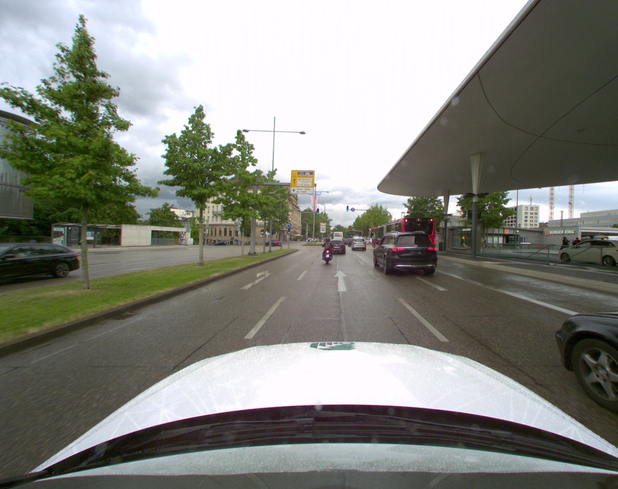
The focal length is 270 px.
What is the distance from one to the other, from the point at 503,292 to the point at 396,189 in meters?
26.6

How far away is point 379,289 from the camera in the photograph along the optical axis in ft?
26.8

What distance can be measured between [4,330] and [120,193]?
4.68 meters

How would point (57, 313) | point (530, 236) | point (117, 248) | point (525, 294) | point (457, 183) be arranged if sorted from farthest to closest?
point (530, 236)
point (117, 248)
point (457, 183)
point (525, 294)
point (57, 313)

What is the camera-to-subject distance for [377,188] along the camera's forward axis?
34.2 metres

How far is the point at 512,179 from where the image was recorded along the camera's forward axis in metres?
23.9

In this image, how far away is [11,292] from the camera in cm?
944

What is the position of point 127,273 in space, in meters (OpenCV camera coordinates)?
(-8.78, 1.38, 14.12)

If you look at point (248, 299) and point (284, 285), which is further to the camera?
point (284, 285)

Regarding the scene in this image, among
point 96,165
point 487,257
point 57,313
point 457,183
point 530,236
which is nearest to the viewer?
point 57,313

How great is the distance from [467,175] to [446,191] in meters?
7.23

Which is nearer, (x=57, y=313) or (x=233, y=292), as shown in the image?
(x=57, y=313)

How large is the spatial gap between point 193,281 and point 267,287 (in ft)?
8.29

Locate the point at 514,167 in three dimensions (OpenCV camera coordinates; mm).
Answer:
(16136, -5971, 20101)

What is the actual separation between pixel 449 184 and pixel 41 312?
3056 centimetres

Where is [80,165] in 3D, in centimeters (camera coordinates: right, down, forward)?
(-546, -188, 700)

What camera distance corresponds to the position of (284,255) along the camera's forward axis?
24281mm

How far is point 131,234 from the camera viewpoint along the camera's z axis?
41.4 m

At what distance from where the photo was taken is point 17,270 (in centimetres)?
1062

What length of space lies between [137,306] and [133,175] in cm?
443

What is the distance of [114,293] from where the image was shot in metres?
7.69

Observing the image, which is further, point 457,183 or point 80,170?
point 457,183

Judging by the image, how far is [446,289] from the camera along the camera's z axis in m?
7.91
